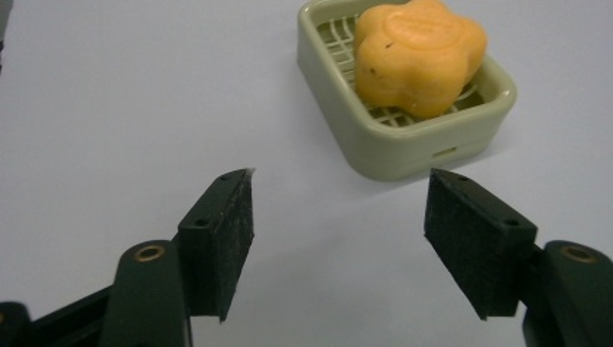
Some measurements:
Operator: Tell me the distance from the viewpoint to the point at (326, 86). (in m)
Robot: 0.170 m
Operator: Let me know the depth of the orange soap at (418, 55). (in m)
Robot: 0.136 m
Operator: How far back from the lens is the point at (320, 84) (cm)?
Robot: 17.8 cm
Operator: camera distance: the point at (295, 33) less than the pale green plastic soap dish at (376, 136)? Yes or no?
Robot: no
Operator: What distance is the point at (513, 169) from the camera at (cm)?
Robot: 16.3 cm
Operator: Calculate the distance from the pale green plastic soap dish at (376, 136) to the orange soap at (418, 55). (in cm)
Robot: 3.9 cm
